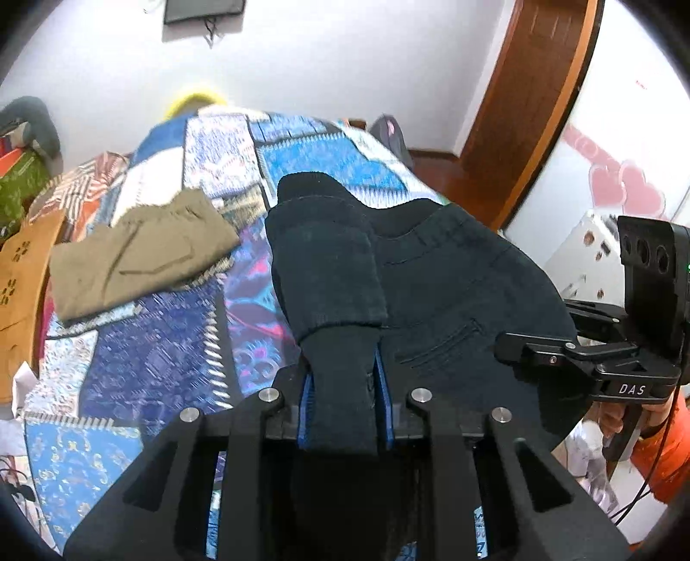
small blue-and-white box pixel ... Not in the image
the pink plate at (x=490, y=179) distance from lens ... Pink plate not found
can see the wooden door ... Yes
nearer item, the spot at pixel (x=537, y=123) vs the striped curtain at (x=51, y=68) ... Not in the image
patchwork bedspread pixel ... (x=164, y=358)
